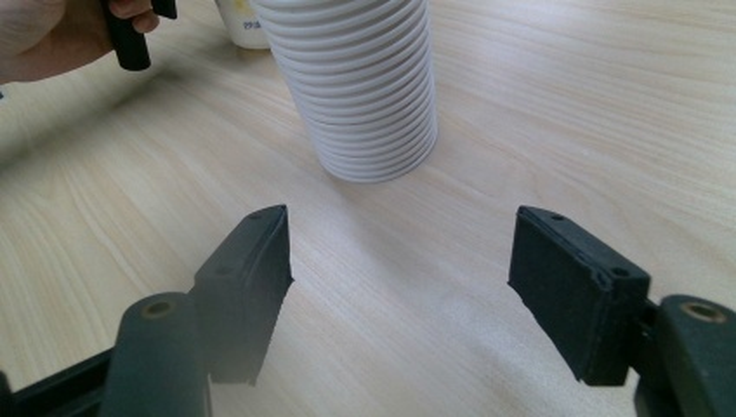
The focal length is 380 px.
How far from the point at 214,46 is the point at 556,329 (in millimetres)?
357

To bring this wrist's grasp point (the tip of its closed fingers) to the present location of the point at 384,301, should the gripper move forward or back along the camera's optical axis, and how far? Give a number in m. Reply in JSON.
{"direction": "forward", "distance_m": 0.052}

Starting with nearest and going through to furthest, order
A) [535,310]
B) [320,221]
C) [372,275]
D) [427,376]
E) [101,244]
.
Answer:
[535,310], [427,376], [372,275], [320,221], [101,244]

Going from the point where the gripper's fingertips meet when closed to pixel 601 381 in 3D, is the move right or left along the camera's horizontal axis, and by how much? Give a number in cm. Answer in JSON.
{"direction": "right", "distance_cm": 3.8}

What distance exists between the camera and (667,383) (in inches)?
2.44

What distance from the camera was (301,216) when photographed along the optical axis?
0.662ft

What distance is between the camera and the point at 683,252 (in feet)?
0.491

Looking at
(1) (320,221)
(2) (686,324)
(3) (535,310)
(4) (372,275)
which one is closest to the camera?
(2) (686,324)

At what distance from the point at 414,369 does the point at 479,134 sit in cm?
12.9

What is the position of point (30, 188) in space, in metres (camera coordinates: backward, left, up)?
(-0.271, 0.244, 0.014)

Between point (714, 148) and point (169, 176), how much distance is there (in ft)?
0.982

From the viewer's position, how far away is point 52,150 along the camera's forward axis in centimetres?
29.6

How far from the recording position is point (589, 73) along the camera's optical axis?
8.62 inches

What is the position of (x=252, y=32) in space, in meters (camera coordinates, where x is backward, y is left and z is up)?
(-0.290, 0.089, 0.136)

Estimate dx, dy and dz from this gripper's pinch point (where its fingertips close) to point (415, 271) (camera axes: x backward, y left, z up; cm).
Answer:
(-5.7, -1.3, -2.2)

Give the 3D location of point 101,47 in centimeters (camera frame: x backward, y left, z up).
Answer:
(-29.1, 20.7, 12.5)

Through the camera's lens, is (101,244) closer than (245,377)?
No

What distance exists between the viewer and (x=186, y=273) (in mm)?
196

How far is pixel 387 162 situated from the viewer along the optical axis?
0.632 feet

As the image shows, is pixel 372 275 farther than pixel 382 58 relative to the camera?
Yes

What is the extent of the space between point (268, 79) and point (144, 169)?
0.359 feet

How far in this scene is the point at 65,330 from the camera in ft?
0.628

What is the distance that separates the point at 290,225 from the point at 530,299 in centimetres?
13.4

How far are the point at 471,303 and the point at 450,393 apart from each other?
0.118 feet

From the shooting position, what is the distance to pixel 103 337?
18.4 centimetres

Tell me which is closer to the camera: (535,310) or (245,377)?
(245,377)

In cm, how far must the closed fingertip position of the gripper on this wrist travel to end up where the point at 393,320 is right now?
6.1
